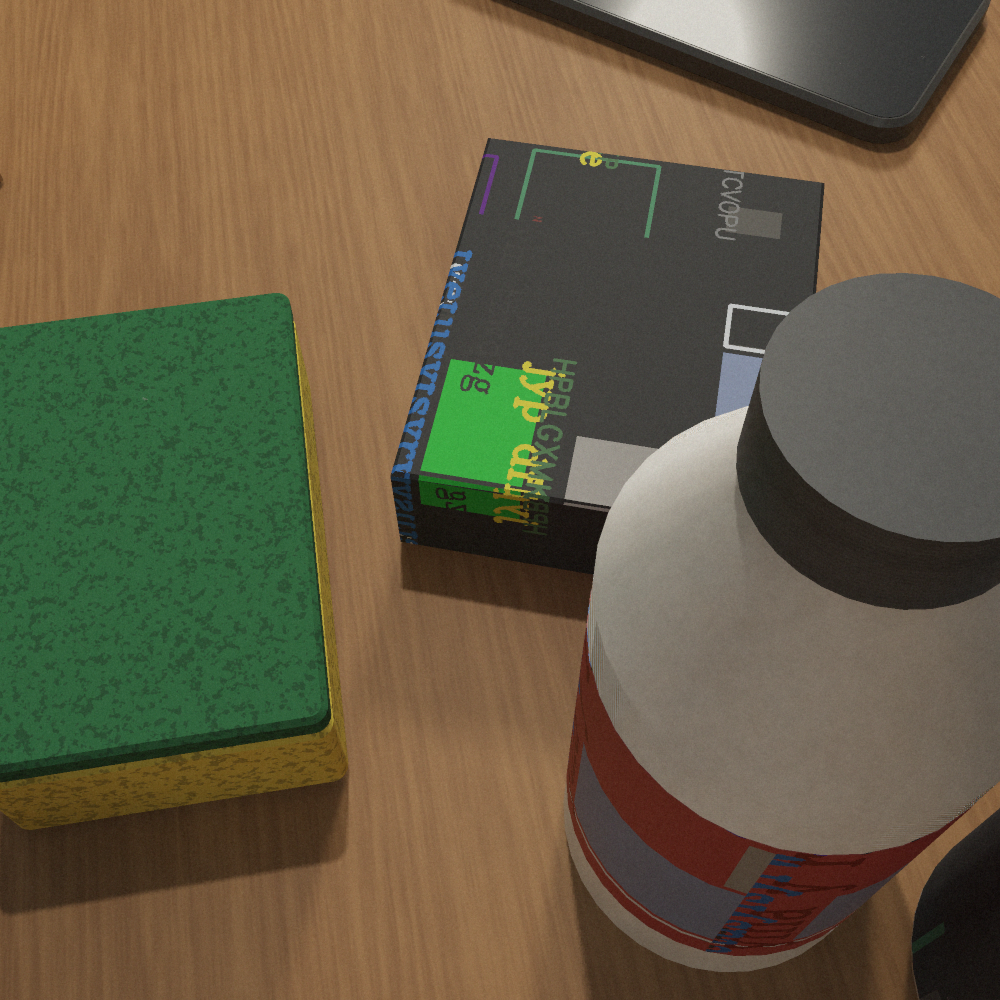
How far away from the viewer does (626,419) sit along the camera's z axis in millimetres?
230

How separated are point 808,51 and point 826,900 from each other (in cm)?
23.3

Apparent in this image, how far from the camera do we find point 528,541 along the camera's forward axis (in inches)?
9.26

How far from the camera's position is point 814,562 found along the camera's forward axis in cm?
11.1

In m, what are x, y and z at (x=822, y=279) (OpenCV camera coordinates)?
(0.077, -0.052, 0.283)

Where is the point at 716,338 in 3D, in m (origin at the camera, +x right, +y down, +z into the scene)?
(0.044, -0.032, 0.240)

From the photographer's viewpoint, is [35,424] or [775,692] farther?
[35,424]

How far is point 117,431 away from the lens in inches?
8.76

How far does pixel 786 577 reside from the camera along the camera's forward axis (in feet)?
0.384

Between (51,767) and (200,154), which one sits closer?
(51,767)

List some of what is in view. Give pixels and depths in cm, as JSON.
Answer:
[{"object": "box", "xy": [589, 339], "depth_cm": 24.0}]

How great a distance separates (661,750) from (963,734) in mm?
32

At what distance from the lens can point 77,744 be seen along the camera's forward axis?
0.191 metres

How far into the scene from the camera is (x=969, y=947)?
0.175 metres

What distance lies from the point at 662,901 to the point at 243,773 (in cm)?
7.6

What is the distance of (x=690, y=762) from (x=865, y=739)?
19 millimetres

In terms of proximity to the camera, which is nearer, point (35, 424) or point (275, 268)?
point (35, 424)

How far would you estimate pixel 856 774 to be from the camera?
0.124m
